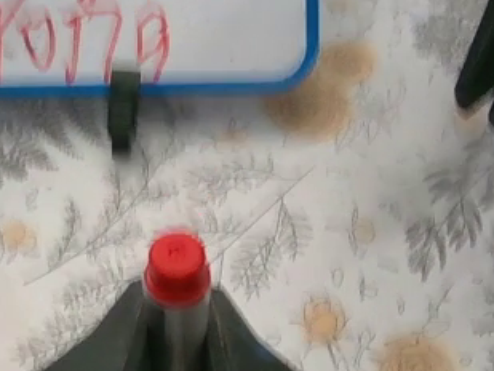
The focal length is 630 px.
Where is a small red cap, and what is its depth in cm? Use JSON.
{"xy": [178, 279], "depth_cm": 9.5}
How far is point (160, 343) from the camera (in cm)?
11.2
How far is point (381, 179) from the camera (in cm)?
28.5
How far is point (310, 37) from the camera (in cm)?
28.2
